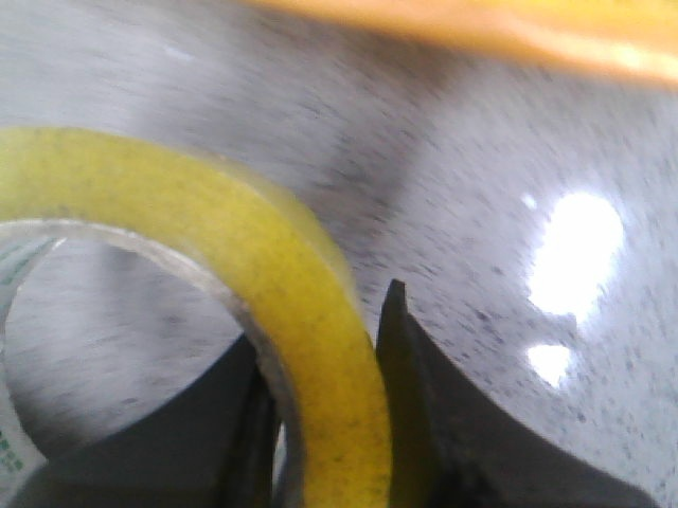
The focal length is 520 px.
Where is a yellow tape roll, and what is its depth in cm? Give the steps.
Location: (217, 214)
Endpoints: (61, 129), (389, 437)
Span in pixels = sqrt((389 - 61)**2 + (437 - 129)**2) = 450 px
Physical span ~ 7.6 cm
Distance = focal length * physical span / span in pixels = 520 * 7.6 / 450 = 8.8 cm
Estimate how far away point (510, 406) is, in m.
0.190
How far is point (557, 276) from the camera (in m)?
0.185
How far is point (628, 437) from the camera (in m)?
0.181
